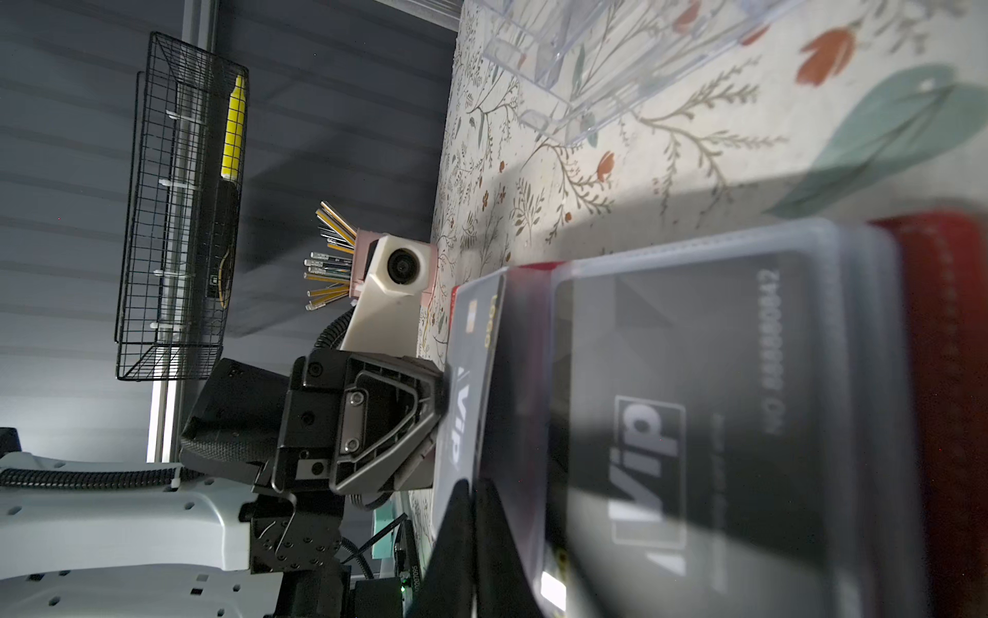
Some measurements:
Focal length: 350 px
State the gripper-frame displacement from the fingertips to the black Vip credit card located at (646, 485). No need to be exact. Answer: 0.04 m right, 0.02 m up and 0.01 m back from the fingertips.
